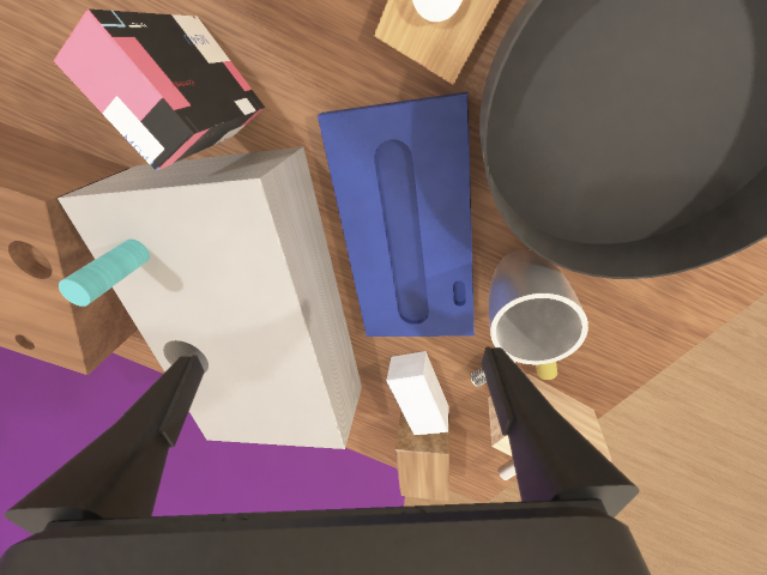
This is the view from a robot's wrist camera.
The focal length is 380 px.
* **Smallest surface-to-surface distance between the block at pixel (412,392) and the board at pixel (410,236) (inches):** 0.9
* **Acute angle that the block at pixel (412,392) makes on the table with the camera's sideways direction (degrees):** 69
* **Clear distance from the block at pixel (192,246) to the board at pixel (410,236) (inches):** 0.6
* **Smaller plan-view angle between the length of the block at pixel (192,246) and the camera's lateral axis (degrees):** 82
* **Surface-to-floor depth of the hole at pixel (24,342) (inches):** 0.2
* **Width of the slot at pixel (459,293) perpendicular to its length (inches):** 0.3
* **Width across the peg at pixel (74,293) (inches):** 0.6
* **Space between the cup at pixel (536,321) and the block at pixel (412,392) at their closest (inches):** 3.0
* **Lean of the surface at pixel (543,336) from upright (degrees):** 2
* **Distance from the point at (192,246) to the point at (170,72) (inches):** 3.2
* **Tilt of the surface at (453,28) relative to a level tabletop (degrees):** 0
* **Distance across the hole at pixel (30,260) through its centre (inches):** 1.0
